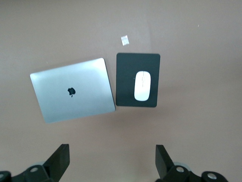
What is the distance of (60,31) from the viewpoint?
0.540 meters

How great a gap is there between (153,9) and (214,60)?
0.944 feet

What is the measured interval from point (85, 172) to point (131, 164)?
210mm

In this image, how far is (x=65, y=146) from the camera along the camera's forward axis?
0.143 metres

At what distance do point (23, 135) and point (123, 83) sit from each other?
1.613ft

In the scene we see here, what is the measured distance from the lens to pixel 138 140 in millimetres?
609

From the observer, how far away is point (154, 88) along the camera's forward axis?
0.563 metres

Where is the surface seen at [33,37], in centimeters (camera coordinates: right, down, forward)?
(-33.4, -20.9, 54.9)

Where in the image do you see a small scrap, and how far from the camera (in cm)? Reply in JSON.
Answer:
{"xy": [124, 39], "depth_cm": 53.4}

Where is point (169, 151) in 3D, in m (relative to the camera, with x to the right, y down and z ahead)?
(0.197, 0.246, 0.611)

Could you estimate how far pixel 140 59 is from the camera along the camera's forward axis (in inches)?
21.45

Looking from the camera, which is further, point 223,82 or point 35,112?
point 35,112

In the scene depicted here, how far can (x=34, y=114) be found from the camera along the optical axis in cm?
61.1

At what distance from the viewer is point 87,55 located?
0.552m

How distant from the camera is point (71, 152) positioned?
0.637 meters

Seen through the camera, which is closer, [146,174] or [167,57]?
[167,57]

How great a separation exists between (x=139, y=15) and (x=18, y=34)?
18.01 inches
